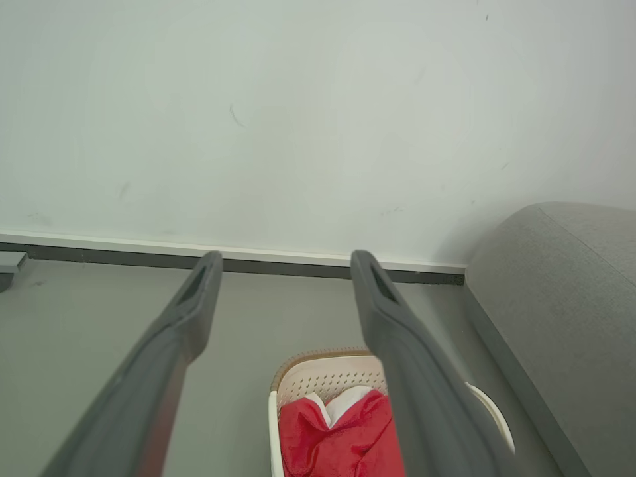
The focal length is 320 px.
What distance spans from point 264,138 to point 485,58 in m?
0.422

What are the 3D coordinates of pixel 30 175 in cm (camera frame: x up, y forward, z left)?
(12.0, 53.8, 53.9)

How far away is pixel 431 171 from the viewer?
28.05 inches

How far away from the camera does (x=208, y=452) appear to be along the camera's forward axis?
0.439m

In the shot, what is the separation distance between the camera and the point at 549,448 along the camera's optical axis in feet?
1.790

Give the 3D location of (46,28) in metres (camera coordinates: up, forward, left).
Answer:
(0.324, 0.438, 0.411)

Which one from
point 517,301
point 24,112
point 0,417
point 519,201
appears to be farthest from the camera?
point 519,201

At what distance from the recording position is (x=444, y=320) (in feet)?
2.600

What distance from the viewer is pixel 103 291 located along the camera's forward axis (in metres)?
0.608

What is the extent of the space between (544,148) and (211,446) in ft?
2.848

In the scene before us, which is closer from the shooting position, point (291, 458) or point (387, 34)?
point (291, 458)

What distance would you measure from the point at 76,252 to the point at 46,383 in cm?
29.1

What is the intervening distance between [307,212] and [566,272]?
0.472 metres

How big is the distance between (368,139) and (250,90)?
0.796 feet

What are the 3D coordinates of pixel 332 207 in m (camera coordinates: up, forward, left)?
(0.067, 0.711, -0.030)

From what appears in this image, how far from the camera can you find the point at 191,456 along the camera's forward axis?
0.429 metres

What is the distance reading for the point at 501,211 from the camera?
80.9 centimetres

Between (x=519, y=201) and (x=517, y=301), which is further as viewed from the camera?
(x=519, y=201)

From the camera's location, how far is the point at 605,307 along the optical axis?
1.618 feet

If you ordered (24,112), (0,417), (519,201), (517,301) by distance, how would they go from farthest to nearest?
(519,201)
(517,301)
(24,112)
(0,417)

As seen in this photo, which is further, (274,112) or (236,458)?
(274,112)

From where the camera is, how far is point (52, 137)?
0.515 m

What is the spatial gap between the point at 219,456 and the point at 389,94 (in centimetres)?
66.7
